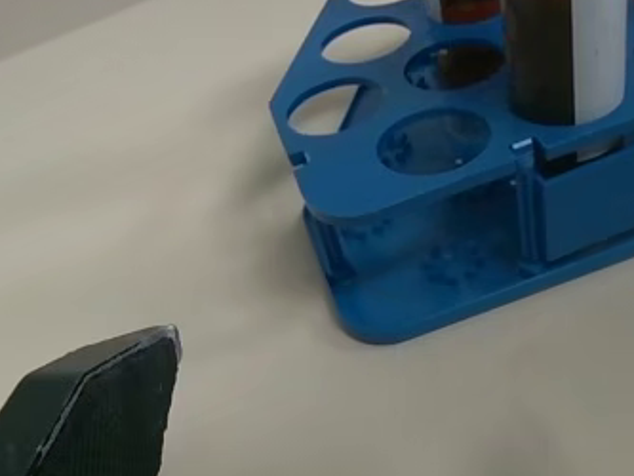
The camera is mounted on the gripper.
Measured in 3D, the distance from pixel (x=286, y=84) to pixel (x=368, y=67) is 0.025 m.
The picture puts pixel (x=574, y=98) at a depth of 0.174 m.
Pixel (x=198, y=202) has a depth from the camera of 0.266 m.
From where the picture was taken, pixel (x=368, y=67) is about 0.220 m away.
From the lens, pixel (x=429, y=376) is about 0.186 m away.
